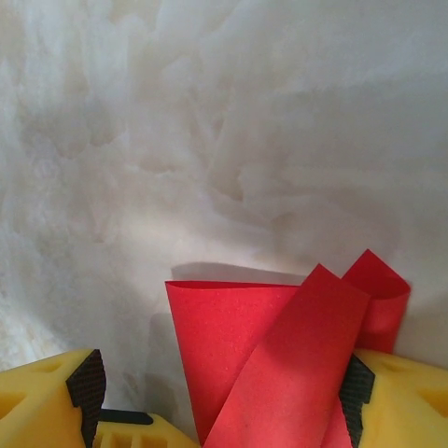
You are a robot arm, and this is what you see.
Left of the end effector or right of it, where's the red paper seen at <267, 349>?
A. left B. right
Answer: B. right
